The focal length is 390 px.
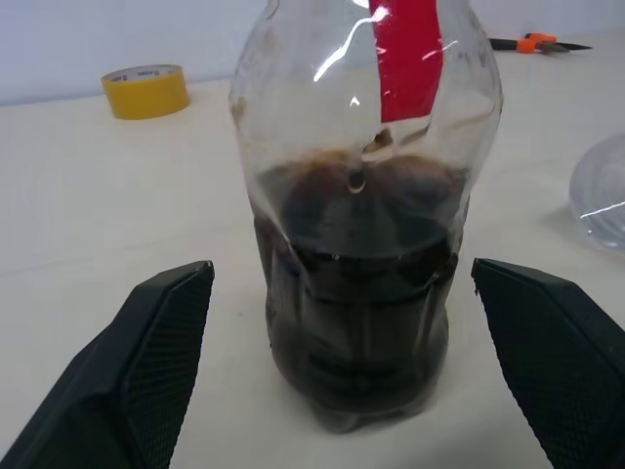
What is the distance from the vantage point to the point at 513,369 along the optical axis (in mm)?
84

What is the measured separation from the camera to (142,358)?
0.202 ft

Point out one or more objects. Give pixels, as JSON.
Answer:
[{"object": "drink", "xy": [355, 304]}]

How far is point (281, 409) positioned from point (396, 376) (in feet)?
0.14

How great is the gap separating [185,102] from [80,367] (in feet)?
1.48

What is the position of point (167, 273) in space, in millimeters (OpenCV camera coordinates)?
(-33, 9, 88)

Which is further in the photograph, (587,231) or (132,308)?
(587,231)

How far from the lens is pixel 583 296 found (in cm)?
7.1

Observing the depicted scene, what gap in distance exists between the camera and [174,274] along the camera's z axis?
86mm

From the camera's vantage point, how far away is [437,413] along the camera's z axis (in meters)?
0.12

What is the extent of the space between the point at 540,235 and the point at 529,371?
0.15 m

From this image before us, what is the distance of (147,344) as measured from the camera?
2.50 inches

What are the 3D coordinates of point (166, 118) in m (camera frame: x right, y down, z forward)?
(-0.164, -0.131, 0.431)

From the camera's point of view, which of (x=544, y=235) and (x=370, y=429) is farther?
(x=544, y=235)

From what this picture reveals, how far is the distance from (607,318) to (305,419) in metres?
0.09

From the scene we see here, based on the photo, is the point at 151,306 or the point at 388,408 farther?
the point at 388,408

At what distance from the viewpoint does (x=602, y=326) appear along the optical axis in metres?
0.06

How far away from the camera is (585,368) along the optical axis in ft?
0.21
